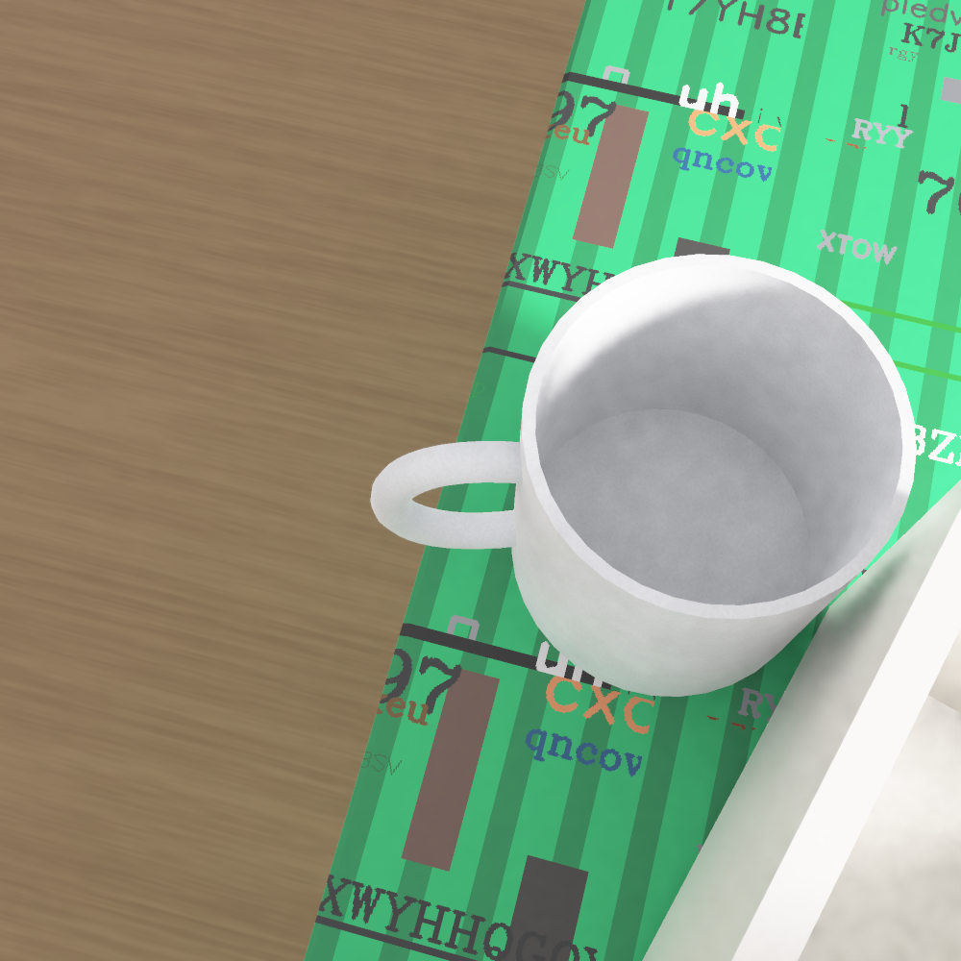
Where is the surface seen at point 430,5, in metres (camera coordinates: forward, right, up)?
(1.253, -0.049, 0.464)

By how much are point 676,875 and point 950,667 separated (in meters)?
0.089

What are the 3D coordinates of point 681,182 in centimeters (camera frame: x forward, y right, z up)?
(41.1, 6.5, 9.6)

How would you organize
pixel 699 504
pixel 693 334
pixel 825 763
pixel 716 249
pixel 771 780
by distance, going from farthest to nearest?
pixel 716 249 > pixel 699 504 > pixel 693 334 > pixel 771 780 > pixel 825 763

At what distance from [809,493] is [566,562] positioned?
4.07 inches

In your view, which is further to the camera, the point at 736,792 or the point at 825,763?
the point at 736,792

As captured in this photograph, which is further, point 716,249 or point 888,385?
point 716,249

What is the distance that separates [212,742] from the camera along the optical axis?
1.008m

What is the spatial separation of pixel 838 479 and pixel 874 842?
0.096 meters

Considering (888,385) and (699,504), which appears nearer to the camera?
(888,385)

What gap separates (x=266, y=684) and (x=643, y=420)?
705 millimetres

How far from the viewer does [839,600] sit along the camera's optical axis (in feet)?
1.144

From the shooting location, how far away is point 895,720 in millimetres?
232

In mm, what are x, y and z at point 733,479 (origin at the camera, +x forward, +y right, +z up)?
(372, 74, 0)

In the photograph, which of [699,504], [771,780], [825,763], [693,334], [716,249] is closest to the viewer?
[825,763]

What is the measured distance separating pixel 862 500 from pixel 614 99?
177 mm

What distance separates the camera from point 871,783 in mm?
228

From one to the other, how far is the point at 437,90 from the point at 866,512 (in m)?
0.996

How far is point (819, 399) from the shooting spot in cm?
32.9

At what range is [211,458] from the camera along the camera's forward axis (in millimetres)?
1090

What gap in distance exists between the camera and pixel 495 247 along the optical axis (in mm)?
1161

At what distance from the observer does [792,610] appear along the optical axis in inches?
10.75

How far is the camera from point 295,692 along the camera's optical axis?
1022 millimetres
